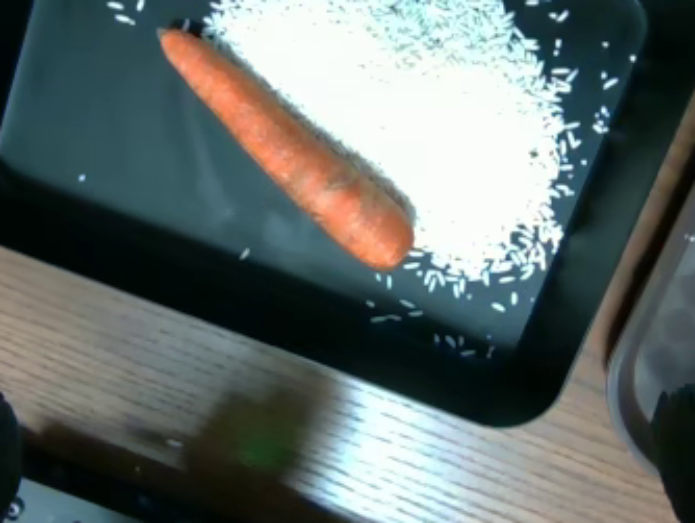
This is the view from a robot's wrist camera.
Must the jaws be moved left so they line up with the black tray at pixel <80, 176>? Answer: Yes.
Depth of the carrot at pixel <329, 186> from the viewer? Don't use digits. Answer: Eleven inches.
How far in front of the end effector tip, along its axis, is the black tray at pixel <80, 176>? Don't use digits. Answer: Eight inches.
